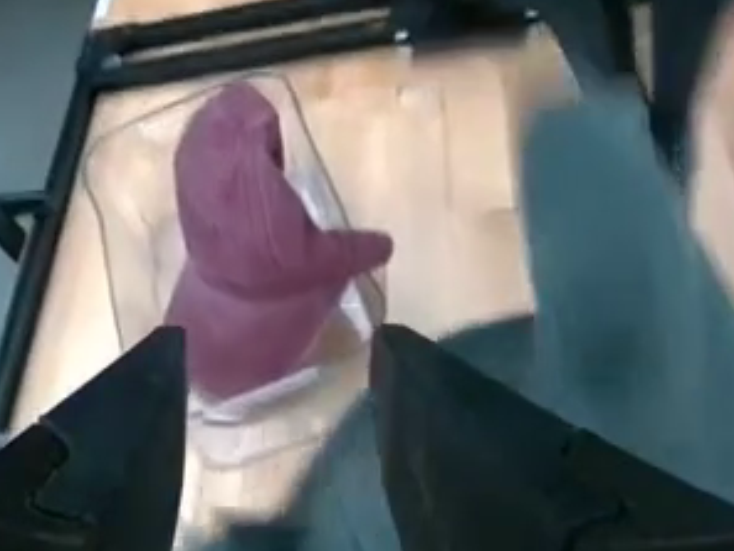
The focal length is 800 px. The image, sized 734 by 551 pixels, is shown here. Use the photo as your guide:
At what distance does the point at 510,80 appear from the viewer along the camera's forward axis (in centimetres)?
68.7

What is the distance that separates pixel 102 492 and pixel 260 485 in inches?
19.48

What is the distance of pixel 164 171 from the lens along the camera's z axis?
0.71 meters

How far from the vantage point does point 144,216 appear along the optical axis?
683 millimetres

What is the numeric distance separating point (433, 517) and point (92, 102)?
77.2 cm

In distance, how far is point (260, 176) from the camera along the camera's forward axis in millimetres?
473

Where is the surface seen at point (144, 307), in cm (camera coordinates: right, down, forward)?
(-18.0, 2.6, 62.9)

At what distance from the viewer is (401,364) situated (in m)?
0.10

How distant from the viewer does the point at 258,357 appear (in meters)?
0.54

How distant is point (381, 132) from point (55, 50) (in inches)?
76.14

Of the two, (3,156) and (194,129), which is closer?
(194,129)

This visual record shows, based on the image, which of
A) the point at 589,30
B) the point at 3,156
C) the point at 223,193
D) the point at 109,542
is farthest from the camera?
the point at 3,156

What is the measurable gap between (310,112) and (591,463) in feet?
2.18

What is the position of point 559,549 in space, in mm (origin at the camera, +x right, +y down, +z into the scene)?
(14, 21, 65)

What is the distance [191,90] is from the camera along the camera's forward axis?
0.76 meters

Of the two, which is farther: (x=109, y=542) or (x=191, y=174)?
(x=191, y=174)

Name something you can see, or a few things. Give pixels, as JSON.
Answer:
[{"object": "hat", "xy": [282, 515]}]

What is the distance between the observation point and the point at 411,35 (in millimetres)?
721
